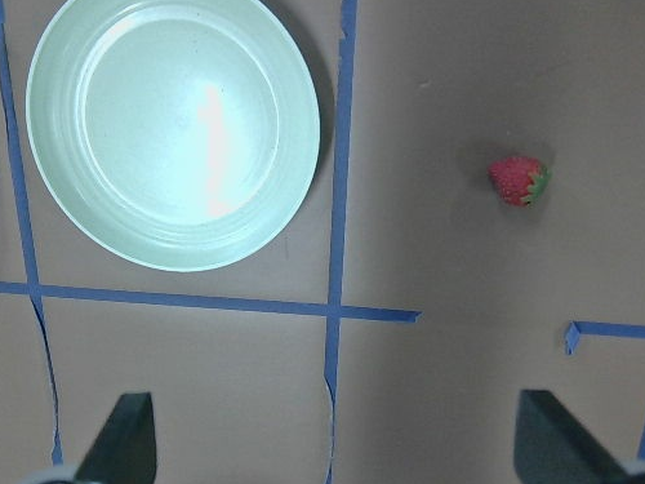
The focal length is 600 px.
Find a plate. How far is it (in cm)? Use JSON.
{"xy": [172, 105], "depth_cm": 40.3}
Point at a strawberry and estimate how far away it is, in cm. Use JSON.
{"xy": [519, 177], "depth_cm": 36.9}
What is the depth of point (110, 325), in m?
0.478
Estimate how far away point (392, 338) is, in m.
0.447
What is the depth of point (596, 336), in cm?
42.4
